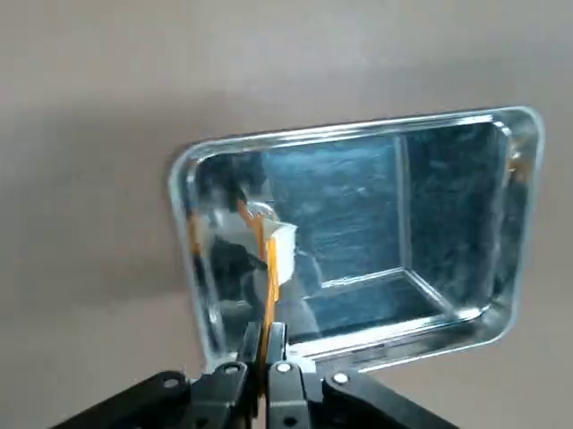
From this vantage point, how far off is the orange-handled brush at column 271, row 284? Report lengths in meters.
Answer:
Looks like 0.178 meters.
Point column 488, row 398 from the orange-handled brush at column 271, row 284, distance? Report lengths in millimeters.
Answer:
I'd say 331 millimeters.
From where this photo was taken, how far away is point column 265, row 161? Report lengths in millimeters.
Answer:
240 millimeters, roughly.
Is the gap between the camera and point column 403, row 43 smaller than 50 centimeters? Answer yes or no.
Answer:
Yes
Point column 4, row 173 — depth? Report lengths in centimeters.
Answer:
The depth is 21.3 centimeters.
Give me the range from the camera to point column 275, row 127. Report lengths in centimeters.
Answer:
23.6 centimeters, roughly.
